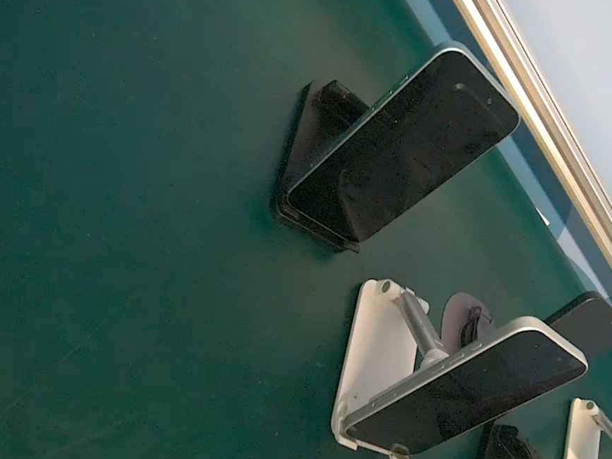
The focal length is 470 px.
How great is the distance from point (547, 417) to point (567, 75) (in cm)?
33.4

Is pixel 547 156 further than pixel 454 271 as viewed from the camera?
Yes

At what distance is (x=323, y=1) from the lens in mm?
405

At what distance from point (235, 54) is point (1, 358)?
21.5 centimetres

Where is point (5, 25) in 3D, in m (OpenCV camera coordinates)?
(-0.149, -0.097, 0.269)

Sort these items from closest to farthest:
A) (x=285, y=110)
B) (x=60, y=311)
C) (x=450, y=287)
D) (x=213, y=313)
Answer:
(x=60, y=311) → (x=213, y=313) → (x=285, y=110) → (x=450, y=287)

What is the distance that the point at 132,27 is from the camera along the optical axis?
0.306 metres

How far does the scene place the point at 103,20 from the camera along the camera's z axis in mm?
297

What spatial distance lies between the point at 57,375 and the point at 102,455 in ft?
0.140

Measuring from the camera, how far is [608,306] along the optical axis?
1.053 feet

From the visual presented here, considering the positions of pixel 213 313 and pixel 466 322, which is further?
pixel 466 322

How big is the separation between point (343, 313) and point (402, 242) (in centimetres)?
8.8

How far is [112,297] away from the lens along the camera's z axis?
10.57 inches

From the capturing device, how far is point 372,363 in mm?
338

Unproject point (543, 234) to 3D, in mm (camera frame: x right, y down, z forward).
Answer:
(292, 8, 537)

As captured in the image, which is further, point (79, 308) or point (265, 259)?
point (265, 259)

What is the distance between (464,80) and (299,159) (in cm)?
13.9

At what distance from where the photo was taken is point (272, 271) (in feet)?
1.060

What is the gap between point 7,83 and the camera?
0.264 metres

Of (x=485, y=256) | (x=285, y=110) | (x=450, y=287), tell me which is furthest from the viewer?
(x=485, y=256)

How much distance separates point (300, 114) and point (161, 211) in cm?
12.7

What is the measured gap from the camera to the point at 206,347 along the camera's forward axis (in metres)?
0.289

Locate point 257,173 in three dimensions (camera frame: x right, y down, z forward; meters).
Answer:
(-0.030, -0.035, 0.332)
